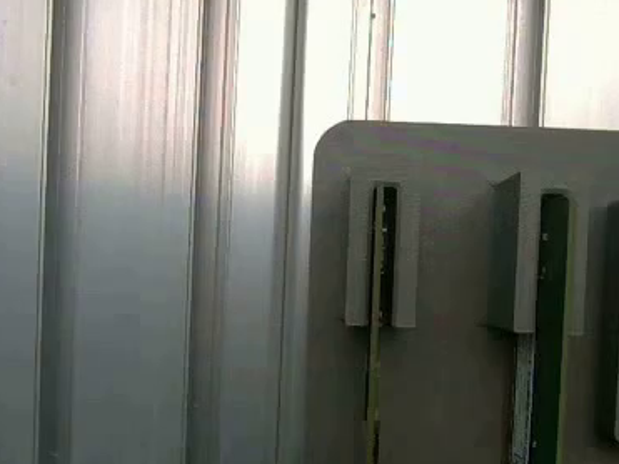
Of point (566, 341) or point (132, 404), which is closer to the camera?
point (566, 341)

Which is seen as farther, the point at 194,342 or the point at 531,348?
the point at 194,342

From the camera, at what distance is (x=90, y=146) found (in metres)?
0.166

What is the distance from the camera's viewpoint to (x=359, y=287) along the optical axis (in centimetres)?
13.5

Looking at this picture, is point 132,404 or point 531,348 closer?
point 531,348

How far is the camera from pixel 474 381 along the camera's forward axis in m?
0.149

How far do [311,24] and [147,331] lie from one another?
86 mm

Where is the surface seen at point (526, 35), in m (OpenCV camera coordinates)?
(0.054, -0.048, 0.166)

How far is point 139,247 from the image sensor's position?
0.163 meters

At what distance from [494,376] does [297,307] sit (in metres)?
0.049

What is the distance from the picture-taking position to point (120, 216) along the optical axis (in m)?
0.164

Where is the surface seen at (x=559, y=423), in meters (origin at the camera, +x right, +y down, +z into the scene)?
(0.049, 0.037, 0.124)

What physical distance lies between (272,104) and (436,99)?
0.040 m

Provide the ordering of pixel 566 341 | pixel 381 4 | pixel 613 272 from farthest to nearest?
pixel 381 4 > pixel 613 272 > pixel 566 341

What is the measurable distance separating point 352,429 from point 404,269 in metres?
0.043

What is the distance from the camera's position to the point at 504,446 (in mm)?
148

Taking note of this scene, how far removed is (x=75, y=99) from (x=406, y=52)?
0.271ft

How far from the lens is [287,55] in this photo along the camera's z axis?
167 millimetres

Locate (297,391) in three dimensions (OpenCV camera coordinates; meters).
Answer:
(-0.003, 0.039, 0.158)

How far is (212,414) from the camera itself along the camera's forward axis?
15.9 centimetres

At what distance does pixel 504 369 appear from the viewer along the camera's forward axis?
5.88 inches

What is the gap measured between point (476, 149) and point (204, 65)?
0.229 feet

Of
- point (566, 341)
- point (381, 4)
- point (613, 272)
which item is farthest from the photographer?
point (381, 4)
